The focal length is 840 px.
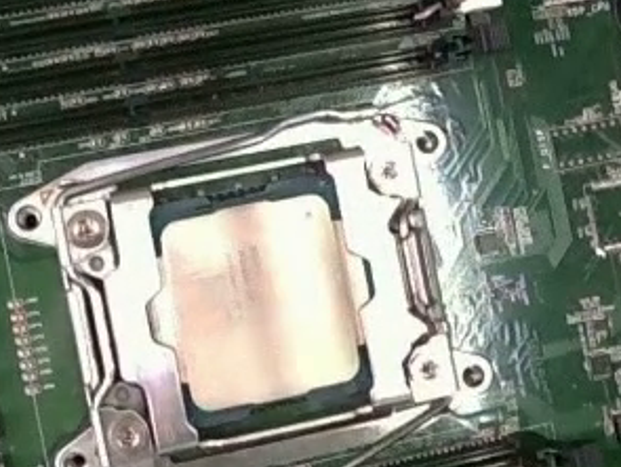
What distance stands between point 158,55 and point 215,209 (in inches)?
1.45

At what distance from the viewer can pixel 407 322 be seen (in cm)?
19.5

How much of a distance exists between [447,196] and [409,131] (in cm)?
1.8

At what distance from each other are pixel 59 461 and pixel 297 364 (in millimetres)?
57

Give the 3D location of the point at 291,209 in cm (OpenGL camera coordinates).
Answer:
(-0.5, 0.5, -18.7)

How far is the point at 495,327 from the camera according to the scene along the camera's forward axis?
20.7 centimetres

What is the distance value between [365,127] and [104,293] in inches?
2.78

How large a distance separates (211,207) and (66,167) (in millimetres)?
34

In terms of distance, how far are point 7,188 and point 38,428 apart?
0.054 metres

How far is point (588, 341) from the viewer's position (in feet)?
0.697

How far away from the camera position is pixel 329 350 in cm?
18.9

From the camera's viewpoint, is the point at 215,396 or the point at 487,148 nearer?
the point at 215,396

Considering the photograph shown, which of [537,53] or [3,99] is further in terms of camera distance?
[537,53]

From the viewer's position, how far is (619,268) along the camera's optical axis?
21.5 centimetres

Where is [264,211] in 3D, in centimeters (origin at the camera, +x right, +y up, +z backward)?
(-1.1, 0.5, -18.5)

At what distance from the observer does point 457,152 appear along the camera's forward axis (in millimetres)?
205

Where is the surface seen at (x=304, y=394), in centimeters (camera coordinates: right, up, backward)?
(-0.2, -3.6, -19.2)

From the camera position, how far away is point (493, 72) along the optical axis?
20.8cm

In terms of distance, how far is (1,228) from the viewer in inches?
7.05

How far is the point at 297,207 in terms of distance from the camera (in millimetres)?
187
